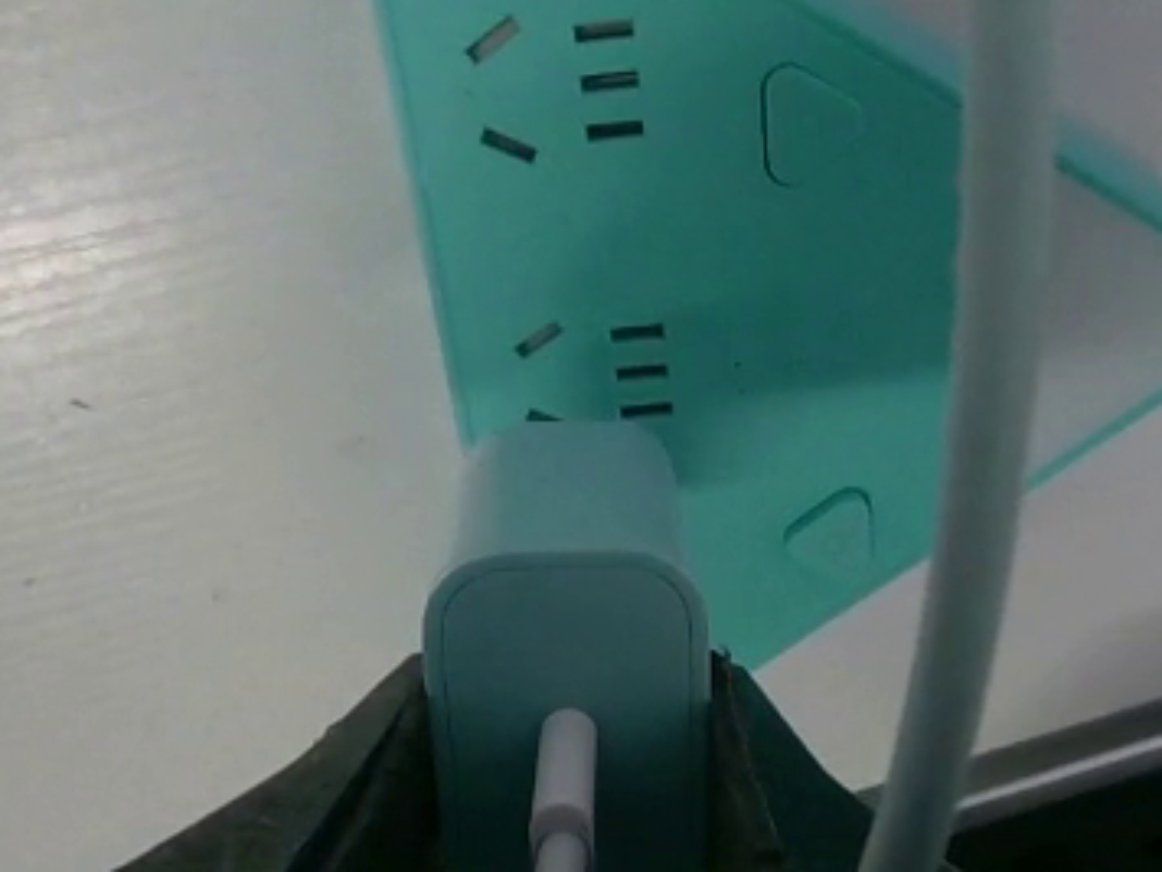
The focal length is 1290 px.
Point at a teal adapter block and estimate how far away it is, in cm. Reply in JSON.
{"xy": [566, 602], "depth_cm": 12.5}
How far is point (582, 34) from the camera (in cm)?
16.1
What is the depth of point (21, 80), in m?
0.181
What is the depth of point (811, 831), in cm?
9.3
